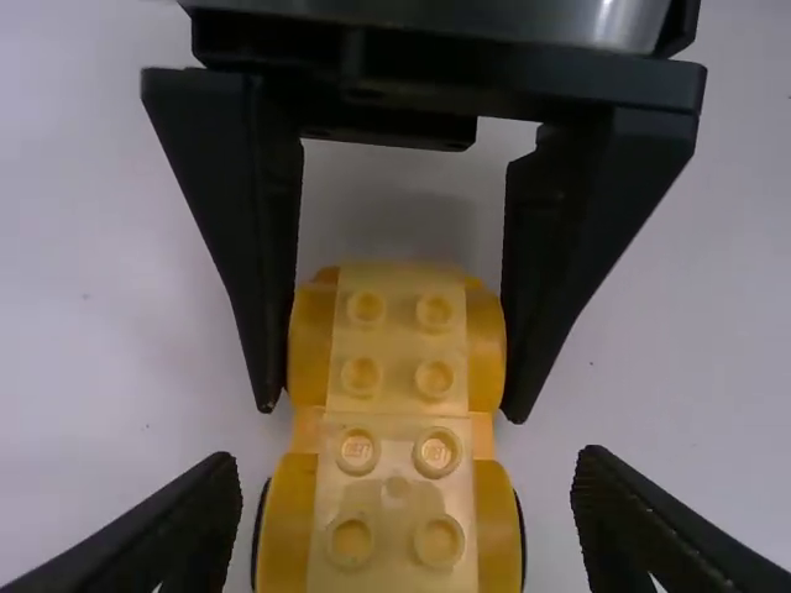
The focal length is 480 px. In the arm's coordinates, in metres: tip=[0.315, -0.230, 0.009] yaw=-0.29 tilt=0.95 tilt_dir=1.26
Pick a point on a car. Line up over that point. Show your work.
Car: at (396, 463)
Spot straight below the gripper: (408, 478)
Offset right in the picture ≈ -0.003 m
Offset up in the picture ≈ 0.003 m
Picture right, in the arm's axes = (cos(yaw), sin(yaw)) = (cos(-0.29), sin(-0.29)) = (0.958, -0.286)
Picture up, in the arm's axes = (-sin(yaw), cos(yaw)) = (0.286, 0.958)
Move = offset right × picture right + offset up × picture up = -0.003 × (0.958, -0.286) + 0.003 × (0.286, 0.958) = (-0.002, 0.004) m
Target = tip + move = (0.315, -0.230) + (-0.002, 0.004) = (0.313, -0.226) m
Length of the move = √((-0.002)² + 0.004²) = 0.004 m
Lined up before moving (within 0.02 m)? 0.004 < 0.02, so yes
